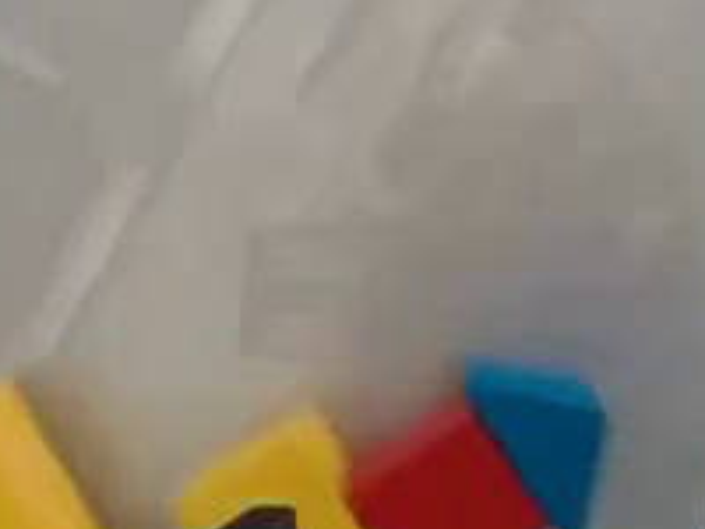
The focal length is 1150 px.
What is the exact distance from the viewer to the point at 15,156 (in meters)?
0.243

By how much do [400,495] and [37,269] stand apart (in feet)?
0.308

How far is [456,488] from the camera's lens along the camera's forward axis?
209 millimetres

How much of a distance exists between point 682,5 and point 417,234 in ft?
0.226

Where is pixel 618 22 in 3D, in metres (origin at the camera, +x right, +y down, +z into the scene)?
(0.053, -0.048, 0.230)

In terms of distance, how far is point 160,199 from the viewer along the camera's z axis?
0.793ft

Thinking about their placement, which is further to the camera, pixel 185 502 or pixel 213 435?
pixel 213 435

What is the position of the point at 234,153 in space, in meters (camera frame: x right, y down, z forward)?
(-0.024, -0.023, 0.240)

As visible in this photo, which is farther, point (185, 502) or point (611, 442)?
point (611, 442)

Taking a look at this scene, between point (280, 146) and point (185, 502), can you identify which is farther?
point (280, 146)

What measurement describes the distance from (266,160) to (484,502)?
0.083 meters

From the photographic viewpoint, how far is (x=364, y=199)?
9.37 inches

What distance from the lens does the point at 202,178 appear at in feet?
0.789

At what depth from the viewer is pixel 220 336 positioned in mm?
243

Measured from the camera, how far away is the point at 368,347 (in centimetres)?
24.1

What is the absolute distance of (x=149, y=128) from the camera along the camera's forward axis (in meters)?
0.240

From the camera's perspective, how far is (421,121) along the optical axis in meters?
0.236

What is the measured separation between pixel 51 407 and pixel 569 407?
4.46 inches

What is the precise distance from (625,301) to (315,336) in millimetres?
65

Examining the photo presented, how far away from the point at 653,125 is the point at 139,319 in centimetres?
11.4

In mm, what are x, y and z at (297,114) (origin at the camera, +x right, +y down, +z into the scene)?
(-11, -30, 238)
